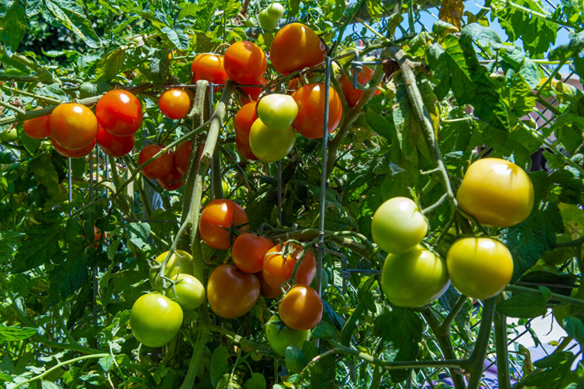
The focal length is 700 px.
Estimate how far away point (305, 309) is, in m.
0.74
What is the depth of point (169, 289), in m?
0.77
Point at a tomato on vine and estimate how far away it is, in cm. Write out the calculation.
Position in the image: (232, 291)
Endpoints: (211, 274), (251, 307)
Apparent span = sqrt((251 - 211)^2 + (307 - 274)^2) = 52 px
True span: about 6.1 cm
Distance from the camera = focal length * true span / apparent span = 700 * 6.1 / 52 = 82.1 cm
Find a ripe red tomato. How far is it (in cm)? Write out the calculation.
Position in the image: (296, 49)
Endpoints: (270, 55), (323, 43)
Apparent span = sqrt((323 - 270)^2 + (55 - 43)^2) = 54 px
True span: about 6.8 cm
Distance from the camera = focal length * true span / apparent span = 700 * 6.8 / 54 = 88.1 cm
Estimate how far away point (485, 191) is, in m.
0.53
